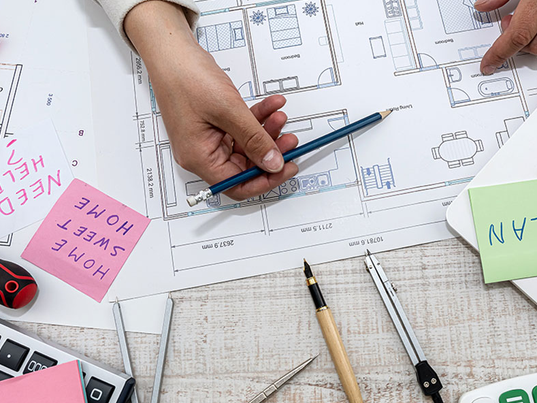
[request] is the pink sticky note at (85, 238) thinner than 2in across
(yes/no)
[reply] No
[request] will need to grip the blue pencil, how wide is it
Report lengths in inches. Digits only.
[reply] 0.3
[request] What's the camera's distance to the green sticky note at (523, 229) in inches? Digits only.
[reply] 18.8
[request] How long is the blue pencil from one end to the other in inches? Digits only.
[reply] 7.2
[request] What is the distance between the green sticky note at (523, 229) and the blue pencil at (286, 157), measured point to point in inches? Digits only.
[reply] 7.9
